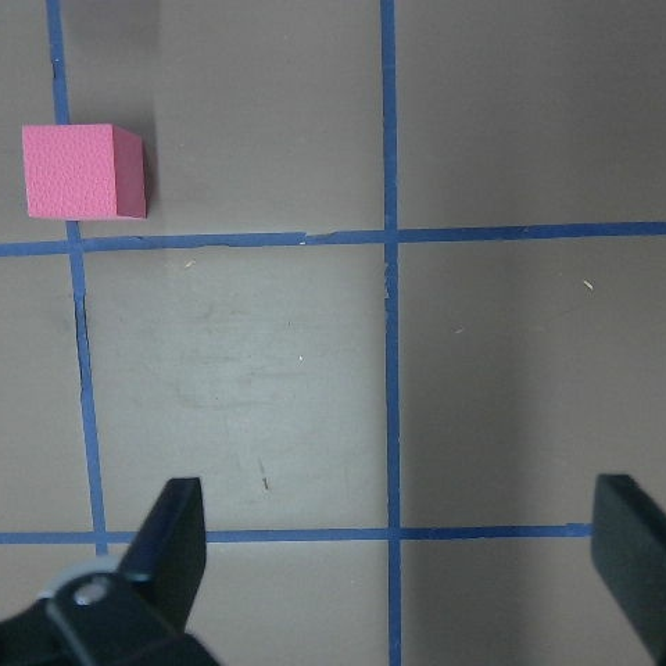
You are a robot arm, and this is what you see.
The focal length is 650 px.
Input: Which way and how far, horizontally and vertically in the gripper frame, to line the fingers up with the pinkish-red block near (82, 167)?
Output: Left 195 mm / up 89 mm
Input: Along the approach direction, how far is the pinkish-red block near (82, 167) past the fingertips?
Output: 287 mm
